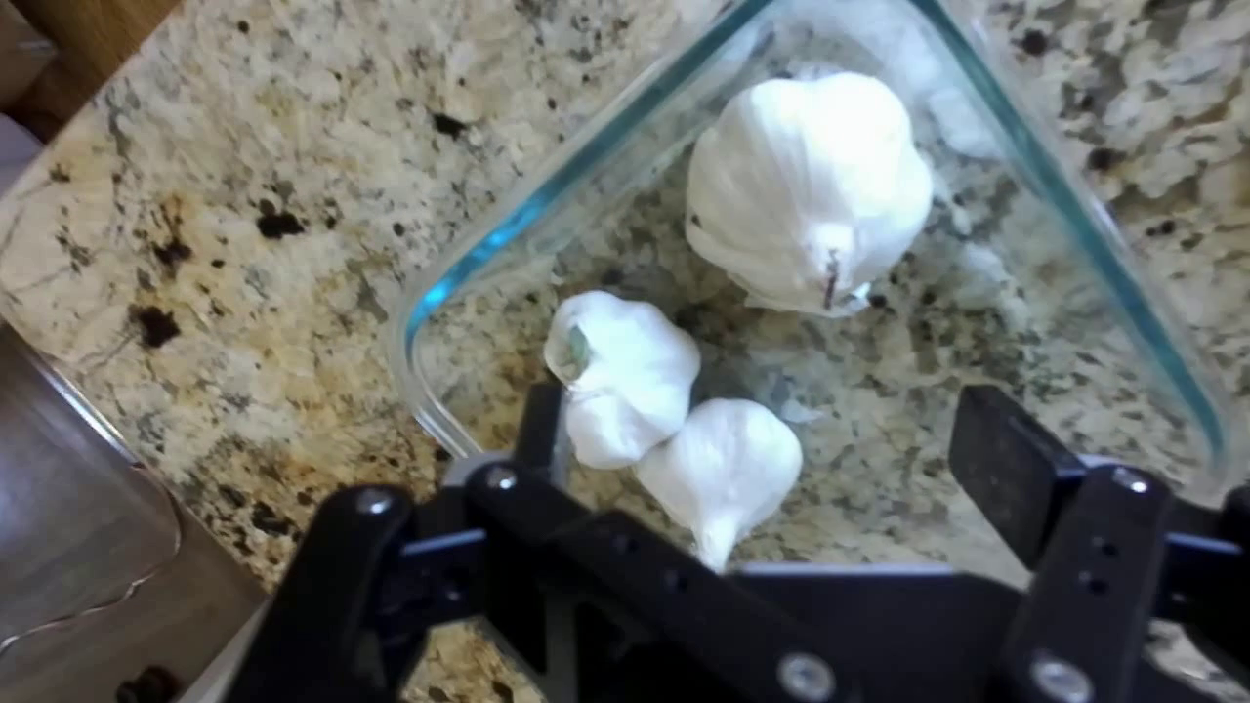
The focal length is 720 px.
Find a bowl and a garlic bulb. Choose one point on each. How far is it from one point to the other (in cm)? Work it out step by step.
Bowl: pixel (1018, 304), depth ≈ 21.7 cm
Garlic bulb: pixel (618, 352), depth ≈ 20.2 cm
Difference across the image ≈ 12.2 cm
Depth difference = 21.7 − 20.2 = 1.5 cm
Total distance = √(difference across the image² + depth difference²) = √(12.2² + 1.5²) = 12.3 cm
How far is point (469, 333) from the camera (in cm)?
25.8
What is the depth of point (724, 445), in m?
0.21
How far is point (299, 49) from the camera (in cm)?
22.6
